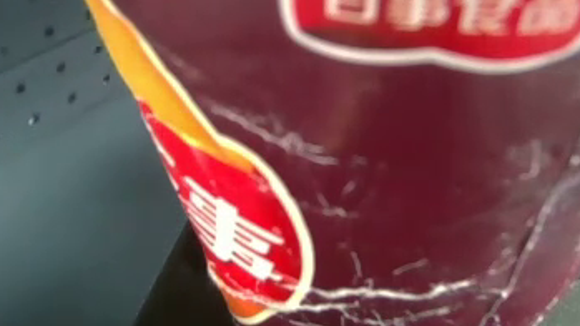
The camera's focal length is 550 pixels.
- From where this photo was taken, how far away is the spot at pixel (34, 175)?
- From where the picture was taken, the spot at pixel (34, 175) is about 32.0 centimetres away.
- Let me know the depth of the spot at pixel (2, 180).
- The spot at pixel (2, 180) sits 31.7 centimetres from the camera.
- From the camera, how far is the spot at pixel (65, 37)?
- Measured from the camera, the spot at pixel (65, 37) is 31.5 centimetres away.
- Distance of the spot at pixel (47, 251) from the lens?
- Looking through the camera, the spot at pixel (47, 251) is about 28.6 centimetres away.
- How far into the scene is the spot at pixel (22, 147), counting from the camera?
- The spot at pixel (22, 147) sits 33.1 centimetres from the camera.
- Estimate the distance between the camera and the spot at pixel (100, 168).
- The range from the camera to the spot at pixel (100, 168) is 32.5 centimetres.
- The spot at pixel (82, 232) is how far from the camera?
- The depth of the spot at pixel (82, 232) is 29.4 centimetres.
- Give the 3D distance separating the spot at pixel (100, 168) and the spot at pixel (2, 180).
- The spot at pixel (2, 180) lies at a distance from the spot at pixel (100, 168) of about 5.3 centimetres.
